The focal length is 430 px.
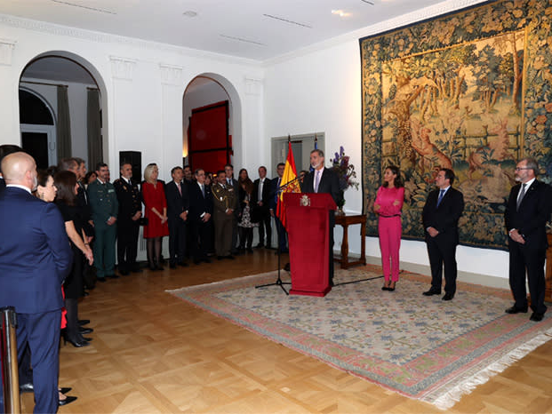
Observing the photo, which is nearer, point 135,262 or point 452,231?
point 452,231

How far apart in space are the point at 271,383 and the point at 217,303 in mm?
2073

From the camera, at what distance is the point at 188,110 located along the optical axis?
1300 centimetres

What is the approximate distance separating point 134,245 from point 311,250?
3182mm

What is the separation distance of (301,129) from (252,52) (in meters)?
1.82

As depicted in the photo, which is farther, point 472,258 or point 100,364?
point 472,258

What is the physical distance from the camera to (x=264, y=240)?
30.0 feet

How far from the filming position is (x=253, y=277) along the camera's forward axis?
6378 millimetres

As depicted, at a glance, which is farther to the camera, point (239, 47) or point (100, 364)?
point (239, 47)

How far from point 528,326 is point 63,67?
10.5 metres

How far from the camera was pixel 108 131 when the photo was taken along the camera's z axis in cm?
742

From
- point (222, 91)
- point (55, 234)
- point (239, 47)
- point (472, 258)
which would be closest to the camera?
point (55, 234)

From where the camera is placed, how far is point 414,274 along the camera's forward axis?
21.4 ft

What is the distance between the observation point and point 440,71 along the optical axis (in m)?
6.10

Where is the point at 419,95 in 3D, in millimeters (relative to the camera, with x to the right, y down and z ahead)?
(2115, -1648, 6395)

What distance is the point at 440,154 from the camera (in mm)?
6143

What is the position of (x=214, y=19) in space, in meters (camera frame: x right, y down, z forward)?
(-0.95, -2.90, 6.74)

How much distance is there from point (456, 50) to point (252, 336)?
4681mm

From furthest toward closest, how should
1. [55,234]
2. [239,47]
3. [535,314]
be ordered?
[239,47] > [535,314] > [55,234]

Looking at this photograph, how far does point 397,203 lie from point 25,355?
13.5 feet

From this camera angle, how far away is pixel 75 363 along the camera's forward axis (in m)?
3.46

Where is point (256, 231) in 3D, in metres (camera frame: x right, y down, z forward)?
(-0.41, 0.52, 9.17)

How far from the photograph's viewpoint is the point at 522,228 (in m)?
4.33
